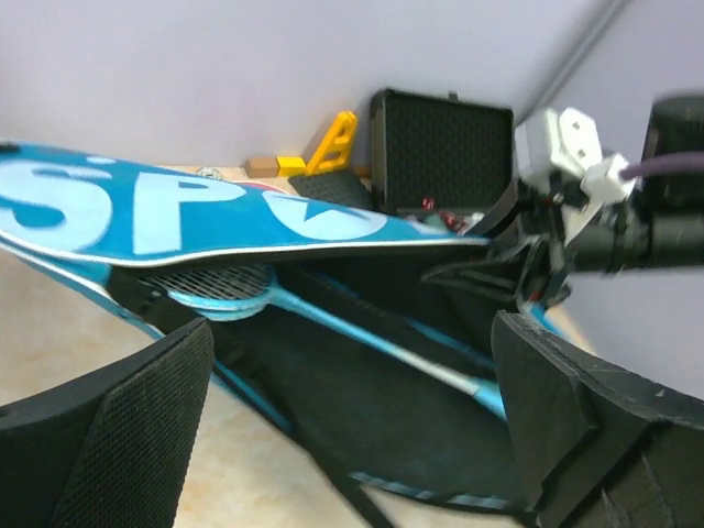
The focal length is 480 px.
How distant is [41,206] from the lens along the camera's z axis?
0.271m

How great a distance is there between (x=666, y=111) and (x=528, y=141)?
91mm

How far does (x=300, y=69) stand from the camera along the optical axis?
28.29 inches

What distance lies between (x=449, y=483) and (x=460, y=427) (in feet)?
0.193

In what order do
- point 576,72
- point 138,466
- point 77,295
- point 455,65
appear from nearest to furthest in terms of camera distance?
1. point 138,466
2. point 77,295
3. point 455,65
4. point 576,72

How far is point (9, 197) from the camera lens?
0.882 feet

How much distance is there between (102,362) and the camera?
20.67 inches

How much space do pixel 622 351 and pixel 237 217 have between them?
0.865m

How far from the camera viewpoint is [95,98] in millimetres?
630

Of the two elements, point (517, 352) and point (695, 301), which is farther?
point (695, 301)

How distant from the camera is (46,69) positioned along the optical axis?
22.67 inches

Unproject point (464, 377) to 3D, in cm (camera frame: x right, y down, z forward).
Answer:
(10.3, 10.4, 43.3)

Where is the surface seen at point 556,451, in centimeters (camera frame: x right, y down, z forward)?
(4.0, 3.7, 9.2)

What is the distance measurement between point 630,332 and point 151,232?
89.6 cm

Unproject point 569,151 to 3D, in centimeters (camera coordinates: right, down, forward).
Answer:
(11.9, -6.2, 25.8)

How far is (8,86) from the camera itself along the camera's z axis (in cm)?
57.4

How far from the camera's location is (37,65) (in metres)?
0.569

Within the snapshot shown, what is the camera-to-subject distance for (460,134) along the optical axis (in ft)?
2.929

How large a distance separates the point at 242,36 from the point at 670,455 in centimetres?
69.6

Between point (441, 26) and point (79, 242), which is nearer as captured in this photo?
point (79, 242)

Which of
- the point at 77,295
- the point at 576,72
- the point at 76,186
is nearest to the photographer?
the point at 76,186

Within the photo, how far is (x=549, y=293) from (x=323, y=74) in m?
0.544

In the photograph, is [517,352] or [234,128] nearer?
[517,352]
